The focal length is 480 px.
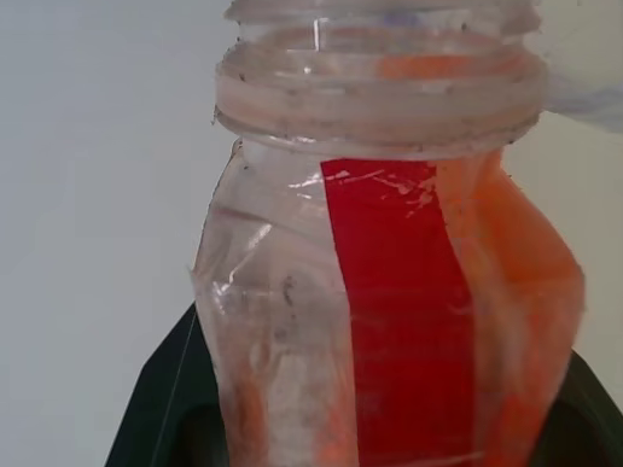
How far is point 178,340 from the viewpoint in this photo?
7.2 cm

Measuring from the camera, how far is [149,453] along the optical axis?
0.187 ft

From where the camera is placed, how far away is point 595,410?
0.067 m

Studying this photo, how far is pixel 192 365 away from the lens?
67mm

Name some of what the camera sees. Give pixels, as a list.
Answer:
- orange drink [524,280]
